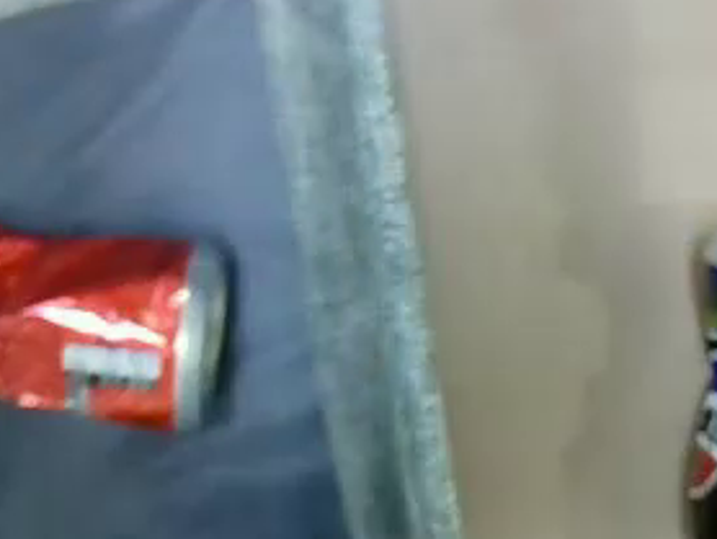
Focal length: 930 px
Depth of the spot at pixel x=127, y=81 from the viewer?
About 26.0 centimeters
Compute the depth of the spot at pixel x=101, y=119 in camera coordinates.
About 26.2 centimeters
Checking: how far is the spot at pixel x=16, y=233 from my camera right now?
About 24.5 centimeters
